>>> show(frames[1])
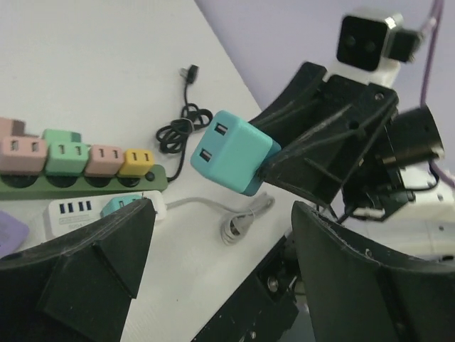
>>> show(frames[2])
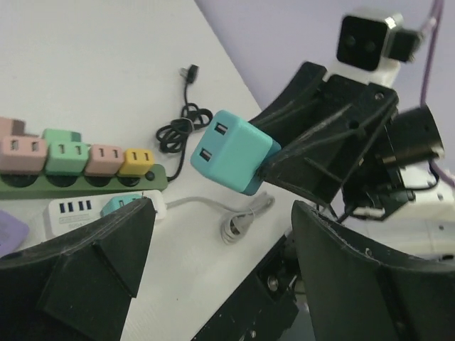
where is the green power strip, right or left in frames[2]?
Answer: left
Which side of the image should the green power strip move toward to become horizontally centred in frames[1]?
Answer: right
